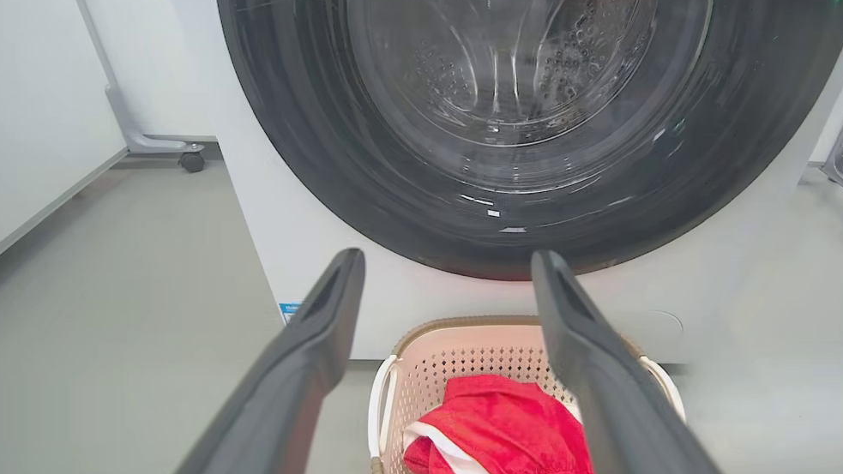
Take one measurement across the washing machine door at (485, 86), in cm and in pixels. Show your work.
Physical span ≈ 45.9 cm
Endpoints: (242, 86), (822, 86)
Span in the image = 822 - 242 = 580 px
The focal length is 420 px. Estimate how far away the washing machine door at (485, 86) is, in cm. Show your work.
Distance = focal length * physical span / span in the image = 420 * 45.9 / 580 = 33.2 cm
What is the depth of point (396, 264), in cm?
49.0
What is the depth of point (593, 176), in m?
0.42
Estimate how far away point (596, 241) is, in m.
0.41
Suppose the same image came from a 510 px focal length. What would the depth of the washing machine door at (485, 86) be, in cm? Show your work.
Distance = focal length * physical span / span in the image = 510 * 45.9 / 580 = 40.4 cm
